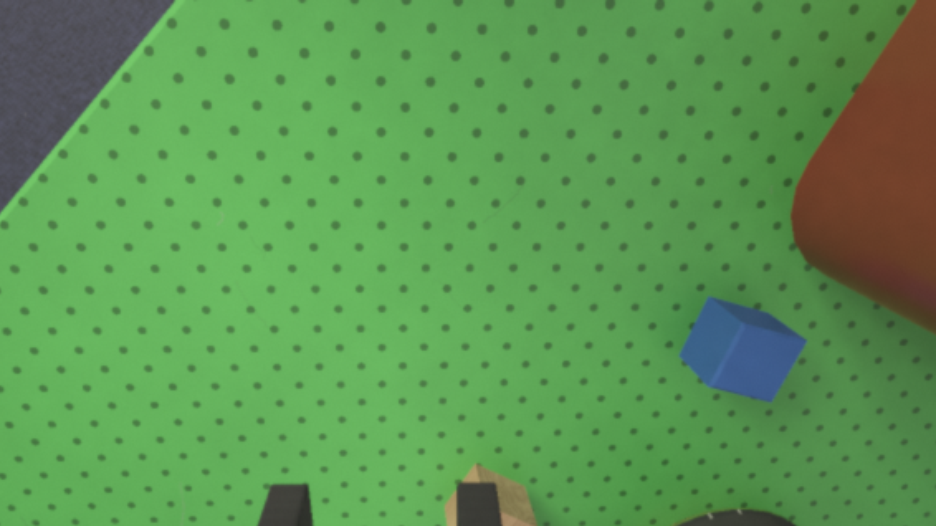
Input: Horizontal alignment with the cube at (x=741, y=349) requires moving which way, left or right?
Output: right
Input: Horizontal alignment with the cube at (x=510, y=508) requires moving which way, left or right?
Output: right
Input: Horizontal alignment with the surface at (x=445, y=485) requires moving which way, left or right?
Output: right
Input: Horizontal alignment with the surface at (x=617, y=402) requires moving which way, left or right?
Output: right
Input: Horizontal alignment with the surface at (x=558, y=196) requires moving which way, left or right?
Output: right
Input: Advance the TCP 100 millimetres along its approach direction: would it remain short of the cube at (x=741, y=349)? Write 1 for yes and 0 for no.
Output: 0
